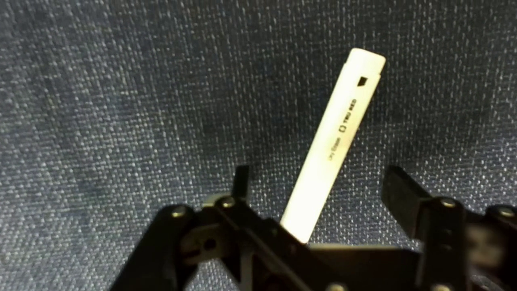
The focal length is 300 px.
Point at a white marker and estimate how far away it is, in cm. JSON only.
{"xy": [360, 76], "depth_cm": 14.7}
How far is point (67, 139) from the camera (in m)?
0.160
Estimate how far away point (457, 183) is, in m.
0.167
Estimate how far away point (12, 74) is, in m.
0.148
